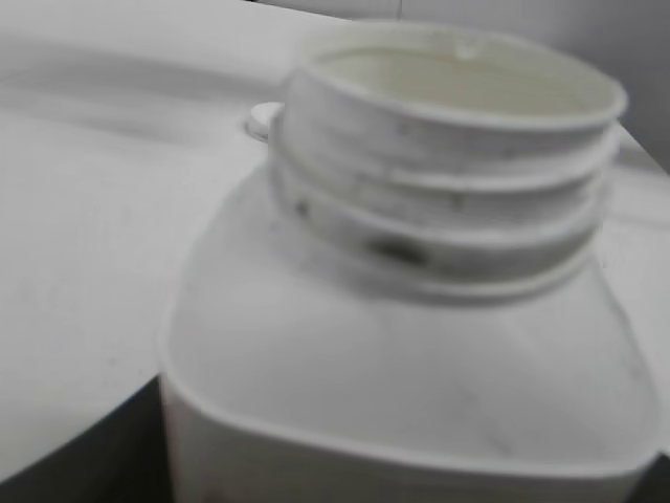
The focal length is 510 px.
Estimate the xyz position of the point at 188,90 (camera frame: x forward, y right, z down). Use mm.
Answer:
(343, -99, -97)

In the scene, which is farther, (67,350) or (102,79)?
(102,79)

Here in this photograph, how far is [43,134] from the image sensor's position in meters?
0.267

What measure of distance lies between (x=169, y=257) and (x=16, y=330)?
0.205ft

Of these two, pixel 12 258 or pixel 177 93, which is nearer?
pixel 12 258

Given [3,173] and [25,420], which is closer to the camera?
[25,420]

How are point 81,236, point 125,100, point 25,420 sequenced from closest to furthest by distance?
point 25,420 < point 81,236 < point 125,100

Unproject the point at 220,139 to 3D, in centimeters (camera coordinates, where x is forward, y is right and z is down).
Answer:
(30.6, -7.0, -5.8)

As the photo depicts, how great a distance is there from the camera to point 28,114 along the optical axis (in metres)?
0.277

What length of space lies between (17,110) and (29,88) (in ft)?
0.091

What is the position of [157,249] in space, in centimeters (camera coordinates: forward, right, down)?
(22.6, -7.9, 0.6)

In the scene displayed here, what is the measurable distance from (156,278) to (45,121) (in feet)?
0.429

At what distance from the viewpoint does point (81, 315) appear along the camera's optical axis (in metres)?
0.191

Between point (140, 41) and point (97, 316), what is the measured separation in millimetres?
266

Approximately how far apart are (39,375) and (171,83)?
0.228 metres

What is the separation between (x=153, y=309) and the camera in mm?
199

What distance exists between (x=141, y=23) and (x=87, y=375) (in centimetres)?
32.5

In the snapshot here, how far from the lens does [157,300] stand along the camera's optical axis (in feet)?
0.667

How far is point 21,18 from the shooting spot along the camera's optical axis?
0.366 meters

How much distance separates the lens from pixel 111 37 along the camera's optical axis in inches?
14.84

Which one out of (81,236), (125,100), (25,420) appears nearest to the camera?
(25,420)

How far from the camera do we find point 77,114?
0.288 m

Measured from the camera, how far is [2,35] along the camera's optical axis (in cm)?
34.0
